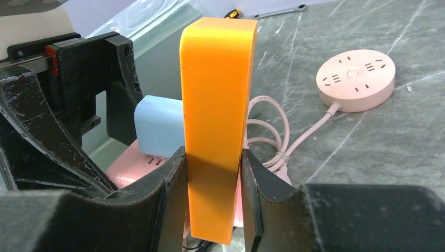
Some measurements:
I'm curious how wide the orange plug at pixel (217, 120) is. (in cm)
3.1 cm
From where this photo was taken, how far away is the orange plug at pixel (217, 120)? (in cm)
11.1 cm
